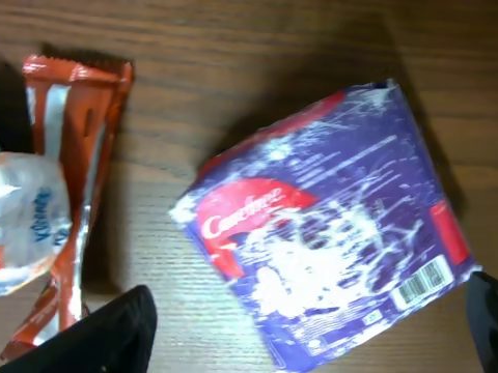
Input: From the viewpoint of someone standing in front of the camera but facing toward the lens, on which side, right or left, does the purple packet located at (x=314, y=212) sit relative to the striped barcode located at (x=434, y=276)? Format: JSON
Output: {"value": "right"}
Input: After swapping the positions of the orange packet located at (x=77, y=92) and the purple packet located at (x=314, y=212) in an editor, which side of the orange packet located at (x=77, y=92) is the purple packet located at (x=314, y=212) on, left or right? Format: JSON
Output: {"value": "left"}
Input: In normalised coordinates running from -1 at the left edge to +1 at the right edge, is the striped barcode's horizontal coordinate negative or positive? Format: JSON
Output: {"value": "positive"}
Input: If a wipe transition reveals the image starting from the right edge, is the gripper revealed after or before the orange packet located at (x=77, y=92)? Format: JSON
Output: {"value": "before"}
